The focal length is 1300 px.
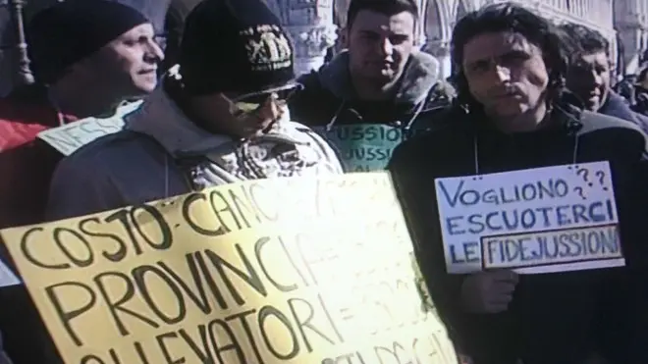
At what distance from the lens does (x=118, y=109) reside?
9.62ft

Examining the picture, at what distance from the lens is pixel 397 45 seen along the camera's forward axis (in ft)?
11.3

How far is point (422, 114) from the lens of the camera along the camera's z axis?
345 centimetres

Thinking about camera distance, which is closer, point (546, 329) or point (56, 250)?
point (56, 250)

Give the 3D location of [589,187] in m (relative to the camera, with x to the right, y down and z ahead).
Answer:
(0.58, 0.01, 2.85)

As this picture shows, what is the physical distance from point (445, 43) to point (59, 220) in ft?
22.7

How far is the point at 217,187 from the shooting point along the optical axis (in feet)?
7.34

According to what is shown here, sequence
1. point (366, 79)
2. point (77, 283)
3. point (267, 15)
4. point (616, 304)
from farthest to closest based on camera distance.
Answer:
point (366, 79) → point (616, 304) → point (267, 15) → point (77, 283)

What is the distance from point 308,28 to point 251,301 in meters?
6.29

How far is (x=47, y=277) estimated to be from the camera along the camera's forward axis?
2.04 m

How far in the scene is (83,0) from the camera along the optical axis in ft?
10.2

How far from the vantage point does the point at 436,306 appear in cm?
258

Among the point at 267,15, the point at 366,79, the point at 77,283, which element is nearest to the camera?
the point at 77,283

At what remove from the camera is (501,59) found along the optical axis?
2926 mm

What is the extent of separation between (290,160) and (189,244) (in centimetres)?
41

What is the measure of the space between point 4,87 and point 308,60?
1907 mm

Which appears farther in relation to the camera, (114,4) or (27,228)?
(114,4)

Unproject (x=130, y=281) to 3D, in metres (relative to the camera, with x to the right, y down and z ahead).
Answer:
(-0.31, 0.16, 2.10)

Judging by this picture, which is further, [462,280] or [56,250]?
[462,280]

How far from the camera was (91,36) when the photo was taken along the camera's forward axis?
3055 mm

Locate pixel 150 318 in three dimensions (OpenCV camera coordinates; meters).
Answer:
(-0.28, 0.22, 2.09)

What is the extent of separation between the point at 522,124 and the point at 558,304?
1.35 ft

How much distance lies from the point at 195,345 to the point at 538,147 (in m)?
1.11
